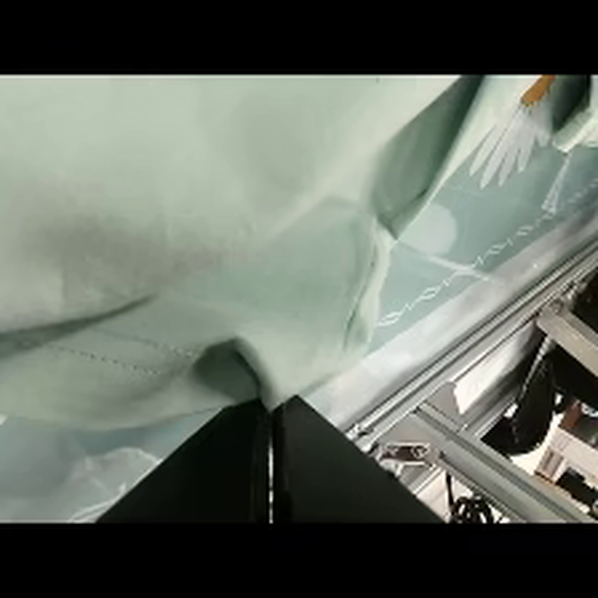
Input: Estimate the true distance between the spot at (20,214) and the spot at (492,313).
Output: 14.6 inches.
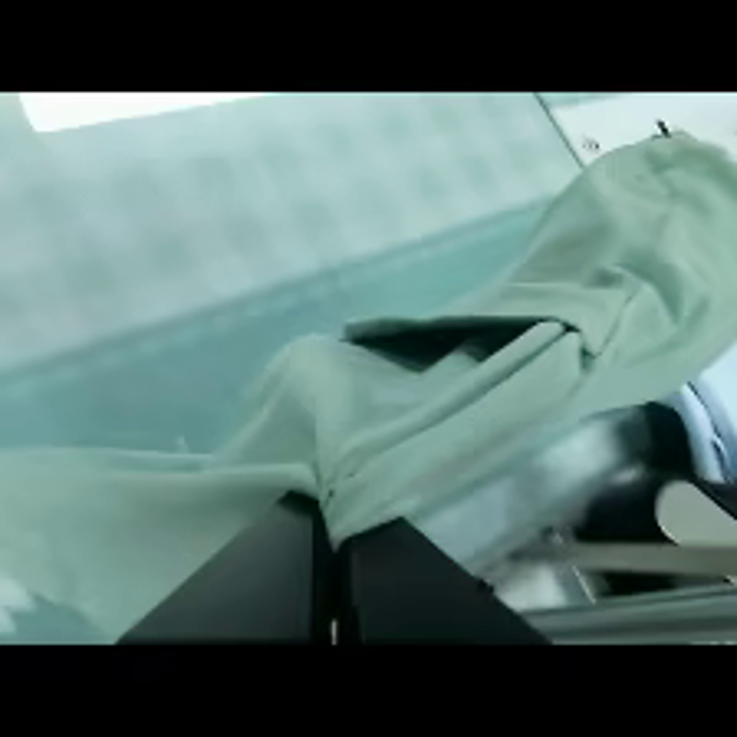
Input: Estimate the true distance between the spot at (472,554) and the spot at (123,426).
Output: 12.8 inches.
